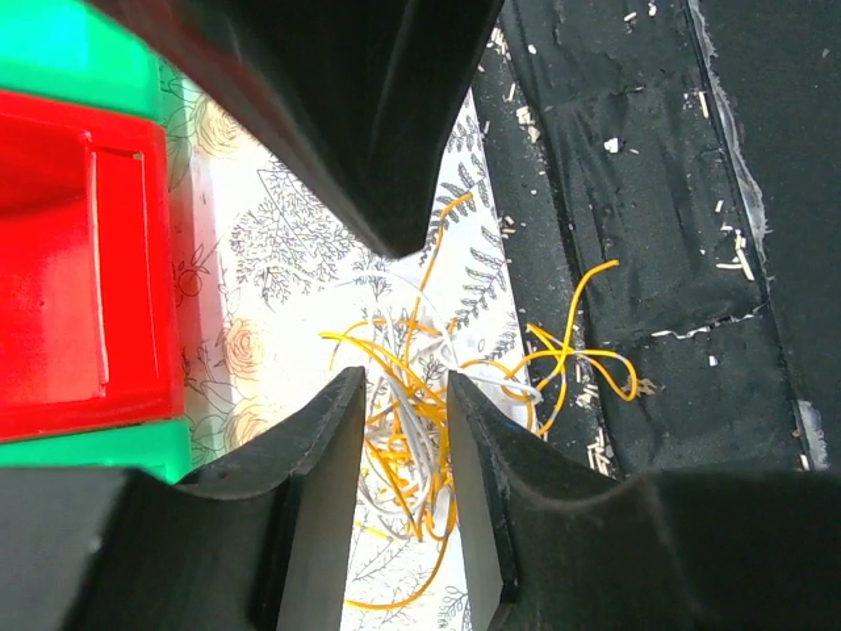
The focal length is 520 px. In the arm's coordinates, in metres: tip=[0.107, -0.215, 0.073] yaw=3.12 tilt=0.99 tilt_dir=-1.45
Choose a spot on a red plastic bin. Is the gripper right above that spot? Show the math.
Red plastic bin: pixel (54, 276)
Spot straight below the gripper: (438, 379)
Offset right in the picture ≈ -0.186 m
Offset up in the picture ≈ 0.047 m
Picture right, in the arm's axes = (cos(yaw), sin(yaw)) = (cos(3.12), sin(3.12)) = (-1.000, 0.022)
Picture up, in the arm's axes = (-sin(yaw), cos(yaw)) = (-0.022, -1.000)
Move = offset right · picture right + offset up · picture up = -0.186 · (-1.000, 0.022) + 0.047 · (-0.022, -1.000) = (0.185, -0.051) m
Goal = tip + move = (0.107, -0.215) + (0.185, -0.051) = (0.292, -0.266) m
Length of the move = √(0.185² + (-0.051)²) = 0.192 m
Lined up (within 0.02 m)? 0.192 ≥ 0.02, so no
